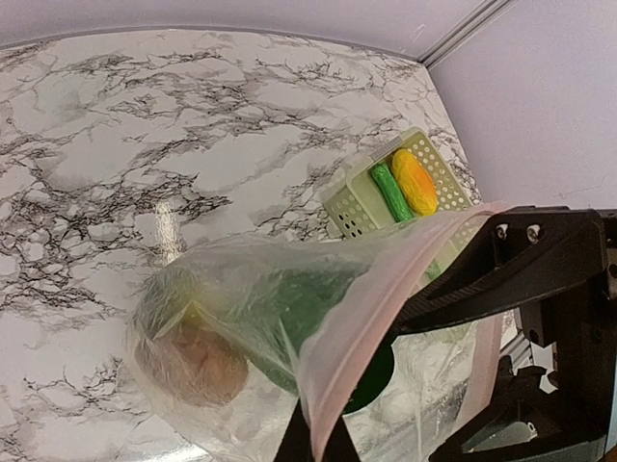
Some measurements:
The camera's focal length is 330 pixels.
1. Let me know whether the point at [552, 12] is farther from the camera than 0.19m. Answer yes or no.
yes
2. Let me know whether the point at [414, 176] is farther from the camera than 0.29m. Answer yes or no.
yes
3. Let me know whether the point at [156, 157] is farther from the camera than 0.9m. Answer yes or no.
no
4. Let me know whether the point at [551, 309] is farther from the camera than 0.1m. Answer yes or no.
yes
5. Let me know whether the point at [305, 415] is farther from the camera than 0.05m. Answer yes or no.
yes
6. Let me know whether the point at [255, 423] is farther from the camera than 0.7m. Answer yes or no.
no
